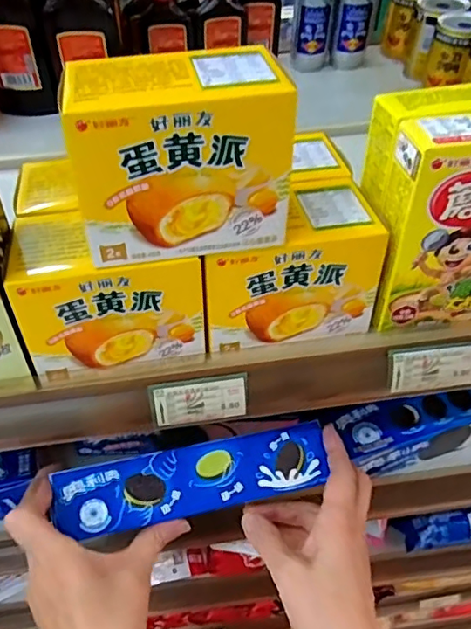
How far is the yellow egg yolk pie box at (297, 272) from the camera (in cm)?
35.2
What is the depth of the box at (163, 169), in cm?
29.0
